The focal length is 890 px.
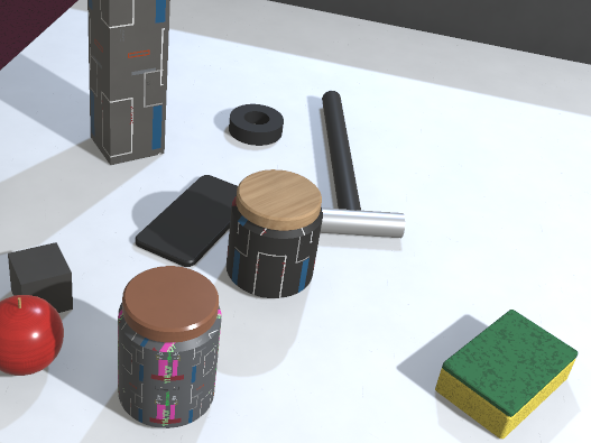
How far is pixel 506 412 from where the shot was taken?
740mm

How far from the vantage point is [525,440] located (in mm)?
762

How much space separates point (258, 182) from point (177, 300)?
0.642 feet

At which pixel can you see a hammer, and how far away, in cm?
(348, 184), 98.7 cm

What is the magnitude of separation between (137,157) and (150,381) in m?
0.395

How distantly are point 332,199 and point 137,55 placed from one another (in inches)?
10.58

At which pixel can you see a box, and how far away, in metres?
(128, 58), 0.934 metres

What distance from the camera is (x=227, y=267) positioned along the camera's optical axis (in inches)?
34.42

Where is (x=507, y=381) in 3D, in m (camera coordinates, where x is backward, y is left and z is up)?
(-0.764, -0.180, -0.136)

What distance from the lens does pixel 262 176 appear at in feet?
2.785

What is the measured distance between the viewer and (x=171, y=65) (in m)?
1.209

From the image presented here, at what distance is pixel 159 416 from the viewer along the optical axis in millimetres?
708

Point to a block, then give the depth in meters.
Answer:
(42, 275), 0.782 meters

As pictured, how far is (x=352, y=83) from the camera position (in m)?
1.228

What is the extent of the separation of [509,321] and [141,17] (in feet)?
1.566

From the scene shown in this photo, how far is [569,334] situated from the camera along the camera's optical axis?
0.874 m

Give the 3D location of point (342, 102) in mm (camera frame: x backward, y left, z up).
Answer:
(-1182, -63, 159)

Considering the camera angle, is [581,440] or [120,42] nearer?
[581,440]
